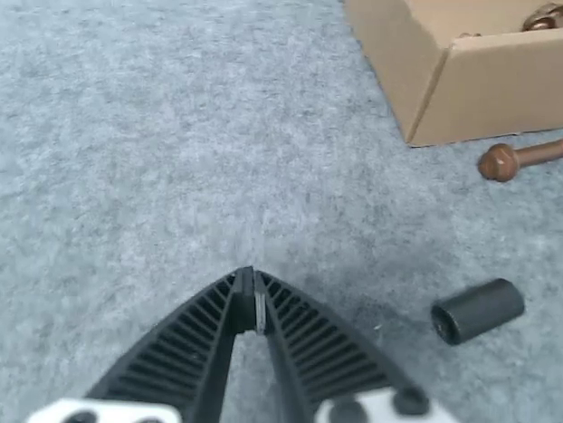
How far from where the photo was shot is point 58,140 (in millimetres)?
236

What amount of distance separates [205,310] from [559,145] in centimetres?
22.0

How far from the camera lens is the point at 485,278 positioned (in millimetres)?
196

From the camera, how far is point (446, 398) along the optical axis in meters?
0.169

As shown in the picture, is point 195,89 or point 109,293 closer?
point 109,293

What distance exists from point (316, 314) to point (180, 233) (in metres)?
0.117

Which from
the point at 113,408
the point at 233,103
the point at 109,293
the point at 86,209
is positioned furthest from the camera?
the point at 233,103

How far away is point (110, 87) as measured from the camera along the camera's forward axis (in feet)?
0.850

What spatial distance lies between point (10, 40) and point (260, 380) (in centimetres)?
28.5

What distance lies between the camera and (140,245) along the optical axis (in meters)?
0.202

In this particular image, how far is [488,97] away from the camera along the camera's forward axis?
211 millimetres

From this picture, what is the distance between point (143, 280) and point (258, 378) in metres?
0.070

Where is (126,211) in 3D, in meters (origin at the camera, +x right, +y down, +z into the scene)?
(-0.081, 0.000, 0.212)

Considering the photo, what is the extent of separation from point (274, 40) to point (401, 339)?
212 millimetres

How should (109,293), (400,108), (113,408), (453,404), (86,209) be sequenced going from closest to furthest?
(113,408), (453,404), (109,293), (86,209), (400,108)

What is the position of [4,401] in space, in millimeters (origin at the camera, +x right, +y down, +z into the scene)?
(-113, 78, 165)

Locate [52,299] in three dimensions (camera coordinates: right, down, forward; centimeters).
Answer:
(-10.5, 4.0, 18.8)

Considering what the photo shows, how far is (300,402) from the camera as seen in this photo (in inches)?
3.13

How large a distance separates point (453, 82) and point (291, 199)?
0.097 m

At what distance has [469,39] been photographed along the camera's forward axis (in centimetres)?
18.3

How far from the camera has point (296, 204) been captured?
216 millimetres

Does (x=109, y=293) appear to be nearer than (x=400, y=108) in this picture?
Yes

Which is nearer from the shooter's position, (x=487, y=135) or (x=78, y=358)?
(x=78, y=358)
